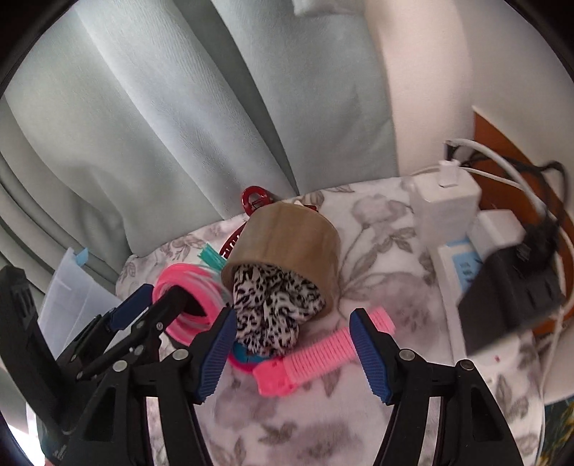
Give the depth of the spot at 192,319 relative to the camera. No need to be exact. Close to 164 mm.
Order the spot at 192,265 and the spot at 389,351 by distance to the camera: which is closest? The spot at 389,351 is closer.
The spot at 334,331 to the spot at 192,319, how far? No need to be exact. Somewhere around 118 mm.
Measure how far the spot at 395,183 and the spot at 389,351 are from each other. No need to be exact. My estimate is 215 mm.
Report the depth value at the spot at 445,119. No need to be exact. I'd say 171 mm.
Range to the spot at 334,331? No need to be exact. 168 mm from the camera.
Quick one: depth of the spot at 426,181? No need to be exact. It's 118 mm away.
What depth would a depth sensor at the camera report for the spot at 395,183? No need to be exact. It's about 233 mm away.
